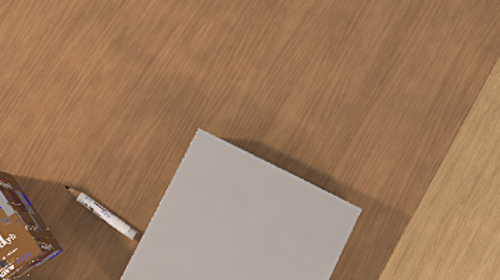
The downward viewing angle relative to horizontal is 81°.
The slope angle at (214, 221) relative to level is 0°.
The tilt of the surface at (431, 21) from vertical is 90°.
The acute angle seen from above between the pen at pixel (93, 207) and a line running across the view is 35°.
